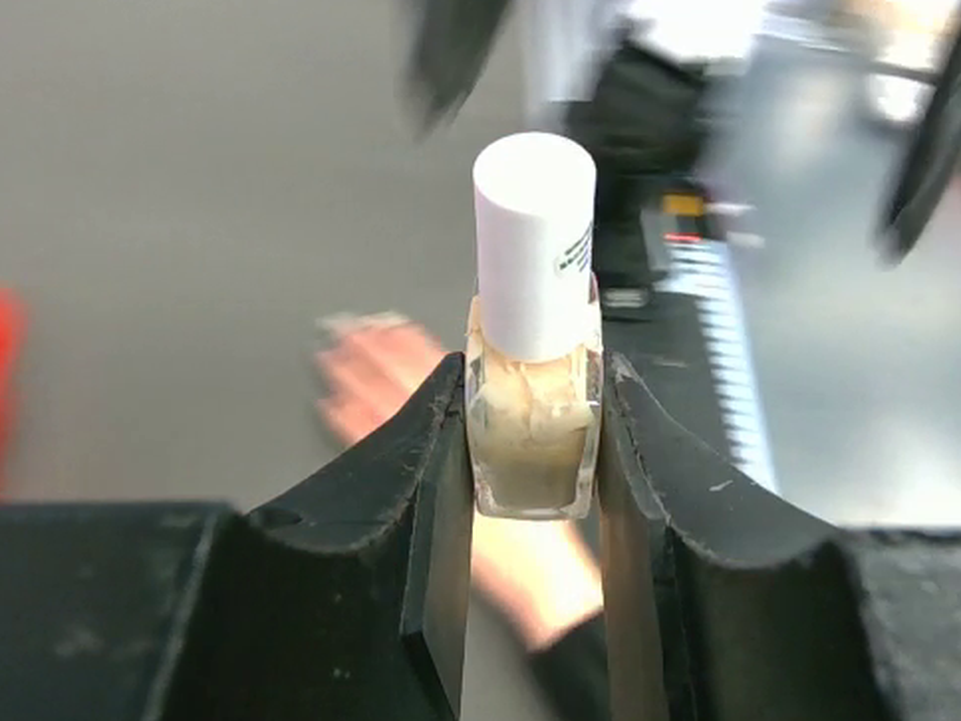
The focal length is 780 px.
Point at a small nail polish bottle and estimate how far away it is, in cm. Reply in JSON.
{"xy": [535, 350], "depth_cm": 10.9}
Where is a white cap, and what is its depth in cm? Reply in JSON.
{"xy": [535, 177], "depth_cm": 9.5}
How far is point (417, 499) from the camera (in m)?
0.08
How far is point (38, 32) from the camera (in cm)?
53.2
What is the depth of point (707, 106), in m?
0.44
